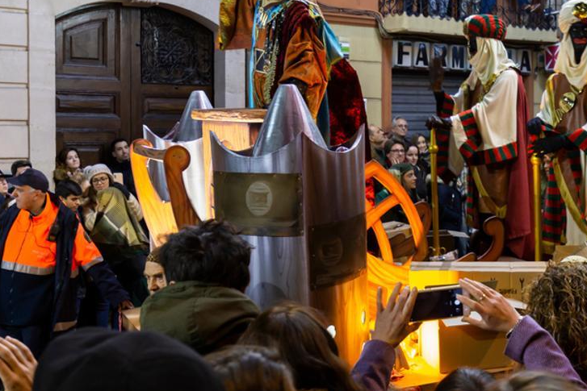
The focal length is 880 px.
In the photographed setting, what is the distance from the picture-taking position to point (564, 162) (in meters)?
5.48

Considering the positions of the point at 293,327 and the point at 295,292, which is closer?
the point at 293,327

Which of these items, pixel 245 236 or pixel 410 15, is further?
pixel 410 15

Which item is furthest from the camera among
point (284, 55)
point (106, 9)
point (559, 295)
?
point (106, 9)

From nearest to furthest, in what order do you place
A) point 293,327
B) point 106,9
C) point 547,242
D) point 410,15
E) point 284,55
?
1. point 293,327
2. point 284,55
3. point 547,242
4. point 106,9
5. point 410,15

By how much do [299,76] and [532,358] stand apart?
69.5 inches

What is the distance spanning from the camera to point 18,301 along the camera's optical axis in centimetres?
493

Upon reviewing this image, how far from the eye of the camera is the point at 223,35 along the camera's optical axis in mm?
4354

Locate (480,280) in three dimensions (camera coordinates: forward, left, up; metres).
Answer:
(4.52, -0.96, -0.44)

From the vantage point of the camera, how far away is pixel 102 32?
9.74 metres

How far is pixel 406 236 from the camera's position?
448cm

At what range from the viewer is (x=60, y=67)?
9541 mm

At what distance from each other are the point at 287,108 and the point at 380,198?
2.20 meters

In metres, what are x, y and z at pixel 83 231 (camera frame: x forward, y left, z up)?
(5.07, 1.20, -0.21)

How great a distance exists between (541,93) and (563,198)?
8.97 m

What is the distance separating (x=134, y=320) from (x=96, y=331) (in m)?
2.34

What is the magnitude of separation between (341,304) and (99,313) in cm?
303

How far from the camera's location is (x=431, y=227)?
6.26 m

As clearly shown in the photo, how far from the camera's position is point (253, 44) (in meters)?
3.97

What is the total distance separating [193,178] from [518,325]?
5.71 feet

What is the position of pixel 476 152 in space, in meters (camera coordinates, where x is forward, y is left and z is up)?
(5.95, -1.26, 0.29)

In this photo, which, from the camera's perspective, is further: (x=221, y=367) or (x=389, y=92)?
(x=389, y=92)

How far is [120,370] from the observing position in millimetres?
1155
